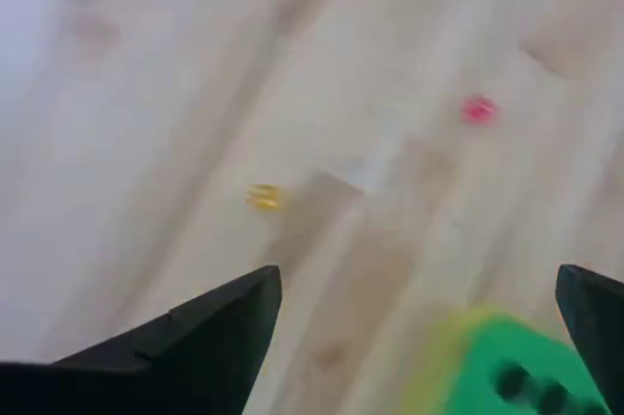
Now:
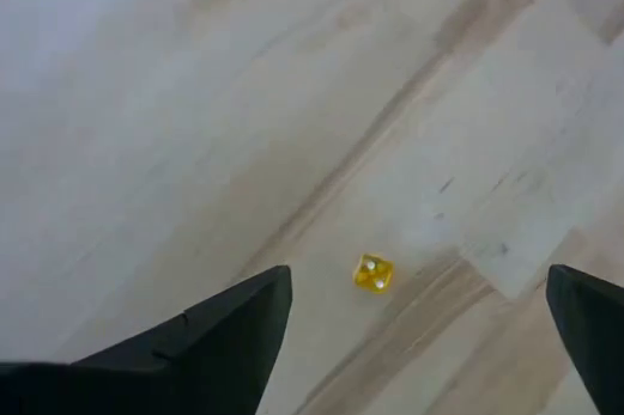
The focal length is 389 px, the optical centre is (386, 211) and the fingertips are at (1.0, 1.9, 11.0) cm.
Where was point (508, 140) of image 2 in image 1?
[344, 83]
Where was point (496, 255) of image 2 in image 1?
[356, 170]
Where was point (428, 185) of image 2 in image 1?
[291, 131]
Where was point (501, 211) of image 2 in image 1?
[350, 135]
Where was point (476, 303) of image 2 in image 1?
[348, 211]
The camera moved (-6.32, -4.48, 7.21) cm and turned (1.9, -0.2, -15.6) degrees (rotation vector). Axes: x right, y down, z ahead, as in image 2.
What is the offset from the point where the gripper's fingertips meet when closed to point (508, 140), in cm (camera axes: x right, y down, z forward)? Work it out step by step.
Same point in image 1: (344, 83)
Lens distortion: small
With the camera's turn undone = (344, 83) rotated by (-1.9, 0.2, 15.6) degrees = (380, 91)
Shift in x = 380 - 508 = -128 px
Pixels from centre = 380 - 386 = -6 px
Depth = (focal length * move right - pixels from centre * move ahead) / shift = (389 * (-6.32) - (-6) * 7.21) / (-128) = (-2458.48 - (-43.26)) / (-128) = -2415.22 / (-128) = 18.9 cm
Right of the camera = (x - centre x) * depth / focal length = (508 - 386) * 18.9 / 389 = 5.9 cm
Down from the camera = (y - centre y) * depth / focal length = (140 - 211) * 18.9 / 389 = -3.4 cm
From the fingertips = (right, down, depth) - fingertips = (5.9, -3.4, 18.9) - (1.0, 1.9, 11.0) = (4.9, -5.3, 7.9) cm
Between the fingers? no
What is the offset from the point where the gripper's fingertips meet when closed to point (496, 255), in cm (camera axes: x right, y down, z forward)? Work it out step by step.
Same point in image 1: (356, 170)
Lens distortion: small
With the camera's turn undone = (356, 170) rotated by (-1.9, 0.2, 15.6) degrees = (368, 177)
Shift in x = 368 - 496 = -128 px
Pixels from centre = 368 - 386 = -18 px
Depth = (focal length * move right - pixels from centre * move ahead) / shift = (389 * (-6.32) - (-18) * 7.21) / (-128) = (-2458.48 - (-129.78)) / (-128) = -2328.7 / (-128) = 18.2 cm
Right of the camera = (x - centre x) * depth / focal length = (496 - 386) * 18.2 / 389 = 5.1 cm
Down from the camera = (y - centre y) * depth / focal length = (255 - 211) * 18.2 / 389 = 2.1 cm
From the fingertips = (right, down, depth) - fingertips = (5.1, 2.1, 18.2) - (1.0, 1.9, 11.0) = (4.1, 0.2, 7.2) cm
Between the fingers? no
